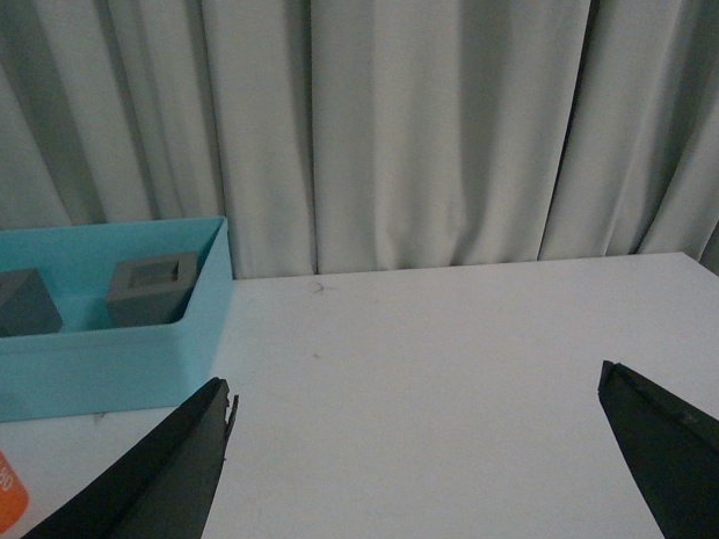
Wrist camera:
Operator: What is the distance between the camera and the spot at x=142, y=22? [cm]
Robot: Around 46.1 centimeters.
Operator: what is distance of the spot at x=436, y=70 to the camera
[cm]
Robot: Around 53.1 centimeters.
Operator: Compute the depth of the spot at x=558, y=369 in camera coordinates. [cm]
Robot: Around 48.5 centimeters.
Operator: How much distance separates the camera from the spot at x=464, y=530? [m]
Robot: Around 0.337 meters.
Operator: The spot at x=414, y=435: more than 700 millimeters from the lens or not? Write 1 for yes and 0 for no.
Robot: 0
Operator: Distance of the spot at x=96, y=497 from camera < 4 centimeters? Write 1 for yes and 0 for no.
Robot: 0
